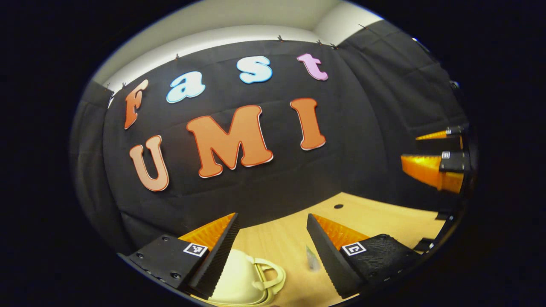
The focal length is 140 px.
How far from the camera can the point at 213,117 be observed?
0.631 m

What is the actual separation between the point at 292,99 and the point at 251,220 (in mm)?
846

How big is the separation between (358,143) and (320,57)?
0.824 meters

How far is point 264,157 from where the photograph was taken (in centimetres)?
68.8

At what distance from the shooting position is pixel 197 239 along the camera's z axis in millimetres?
76

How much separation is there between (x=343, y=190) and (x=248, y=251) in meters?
0.761

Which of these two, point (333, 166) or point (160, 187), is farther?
point (333, 166)

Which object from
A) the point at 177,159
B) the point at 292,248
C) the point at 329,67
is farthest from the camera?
the point at 329,67

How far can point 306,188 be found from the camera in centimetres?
78.6

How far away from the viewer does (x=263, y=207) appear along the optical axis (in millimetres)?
735

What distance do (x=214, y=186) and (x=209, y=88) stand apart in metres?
0.622

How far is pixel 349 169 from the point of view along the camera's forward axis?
86.0 cm

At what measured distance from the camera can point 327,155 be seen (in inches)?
31.69

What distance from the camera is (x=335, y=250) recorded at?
0.209 feet

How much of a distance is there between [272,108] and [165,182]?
2.493ft

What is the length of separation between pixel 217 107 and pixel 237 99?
11.9 centimetres

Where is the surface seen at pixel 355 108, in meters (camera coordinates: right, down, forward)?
(0.626, -0.407, 0.820)

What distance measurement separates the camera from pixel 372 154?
86.1 cm

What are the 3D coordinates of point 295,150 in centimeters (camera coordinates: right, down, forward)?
(13.1, -3.7, 74.9)

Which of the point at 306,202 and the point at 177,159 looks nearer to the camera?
the point at 177,159

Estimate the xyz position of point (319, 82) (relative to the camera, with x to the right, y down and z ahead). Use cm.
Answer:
(32.5, -57.3, 77.0)

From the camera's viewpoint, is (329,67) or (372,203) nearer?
(372,203)

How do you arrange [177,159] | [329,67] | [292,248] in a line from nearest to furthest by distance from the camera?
1. [292,248]
2. [177,159]
3. [329,67]
